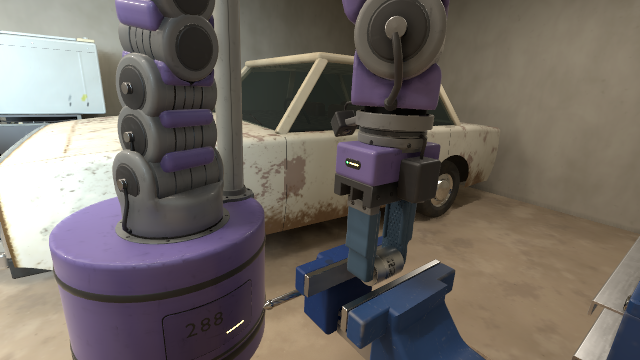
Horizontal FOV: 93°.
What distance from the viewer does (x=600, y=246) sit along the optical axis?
2654 millimetres

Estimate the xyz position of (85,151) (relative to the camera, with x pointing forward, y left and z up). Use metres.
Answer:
(1.430, 1.089, 0.132)

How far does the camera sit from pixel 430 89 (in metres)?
0.243

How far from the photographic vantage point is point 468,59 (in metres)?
3.996

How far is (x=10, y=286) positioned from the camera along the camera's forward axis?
70.81 inches

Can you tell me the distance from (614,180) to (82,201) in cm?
430.3

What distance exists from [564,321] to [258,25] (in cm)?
452.6

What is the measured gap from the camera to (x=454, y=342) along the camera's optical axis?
0.294 m

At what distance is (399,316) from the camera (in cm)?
26.2

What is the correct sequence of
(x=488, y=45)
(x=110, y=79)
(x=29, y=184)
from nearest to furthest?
(x=29, y=184)
(x=110, y=79)
(x=488, y=45)

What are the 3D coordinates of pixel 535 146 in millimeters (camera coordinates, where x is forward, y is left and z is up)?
(3535, -2473, 384)

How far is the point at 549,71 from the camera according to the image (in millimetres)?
3336

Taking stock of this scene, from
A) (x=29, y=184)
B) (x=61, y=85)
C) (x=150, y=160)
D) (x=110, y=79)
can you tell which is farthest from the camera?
(x=110, y=79)

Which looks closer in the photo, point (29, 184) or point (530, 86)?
point (29, 184)

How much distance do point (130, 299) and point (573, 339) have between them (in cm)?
208.0

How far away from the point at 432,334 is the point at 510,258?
8.361 feet

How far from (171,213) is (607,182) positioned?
13.326 ft

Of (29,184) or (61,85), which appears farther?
(61,85)

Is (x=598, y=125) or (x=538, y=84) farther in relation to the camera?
(x=538, y=84)

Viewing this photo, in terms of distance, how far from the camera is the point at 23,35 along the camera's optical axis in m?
2.459

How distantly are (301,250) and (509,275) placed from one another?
1485 mm

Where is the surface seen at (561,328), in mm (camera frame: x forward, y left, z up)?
(1675, -1313, -807)

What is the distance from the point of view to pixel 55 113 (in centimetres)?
268.7
